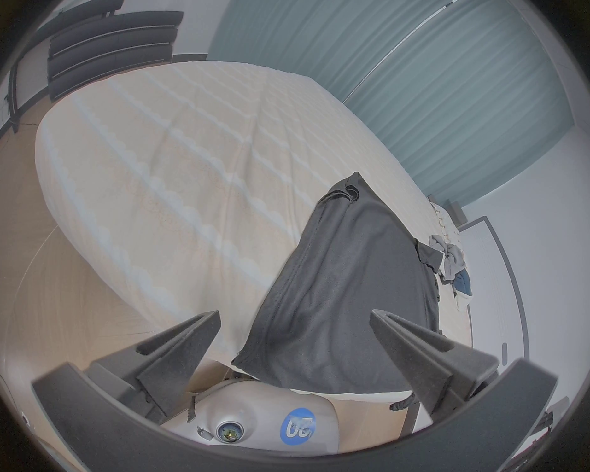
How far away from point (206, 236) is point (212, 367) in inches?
4.94

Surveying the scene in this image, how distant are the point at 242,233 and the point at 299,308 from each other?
0.336ft

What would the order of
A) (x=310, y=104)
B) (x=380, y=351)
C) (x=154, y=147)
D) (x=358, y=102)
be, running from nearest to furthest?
(x=154, y=147) < (x=380, y=351) < (x=310, y=104) < (x=358, y=102)

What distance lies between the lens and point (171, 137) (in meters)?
0.163

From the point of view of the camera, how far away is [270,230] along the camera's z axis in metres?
0.196

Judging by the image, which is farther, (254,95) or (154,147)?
(254,95)

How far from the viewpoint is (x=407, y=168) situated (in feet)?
4.459

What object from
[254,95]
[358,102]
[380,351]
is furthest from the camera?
[358,102]

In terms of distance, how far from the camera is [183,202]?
0.147 metres

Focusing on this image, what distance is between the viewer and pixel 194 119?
0.639 ft

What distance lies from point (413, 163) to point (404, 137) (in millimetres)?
273

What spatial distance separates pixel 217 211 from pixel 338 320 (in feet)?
0.637

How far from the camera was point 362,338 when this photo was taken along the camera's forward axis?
0.649 ft

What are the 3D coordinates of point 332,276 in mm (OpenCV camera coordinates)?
(50, 53, 211)

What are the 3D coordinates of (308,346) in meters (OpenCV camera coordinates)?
(0.015, 0.119, 0.156)

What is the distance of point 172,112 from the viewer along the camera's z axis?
17.6 cm

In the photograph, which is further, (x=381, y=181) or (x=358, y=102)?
(x=358, y=102)

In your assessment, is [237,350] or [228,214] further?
[228,214]

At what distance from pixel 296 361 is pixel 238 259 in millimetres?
123

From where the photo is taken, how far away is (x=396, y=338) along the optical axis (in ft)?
0.208

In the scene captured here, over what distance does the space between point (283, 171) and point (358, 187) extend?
0.209 metres

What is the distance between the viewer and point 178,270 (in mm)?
123

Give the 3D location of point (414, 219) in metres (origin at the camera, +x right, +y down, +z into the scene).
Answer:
(0.511, -0.069, 0.601)
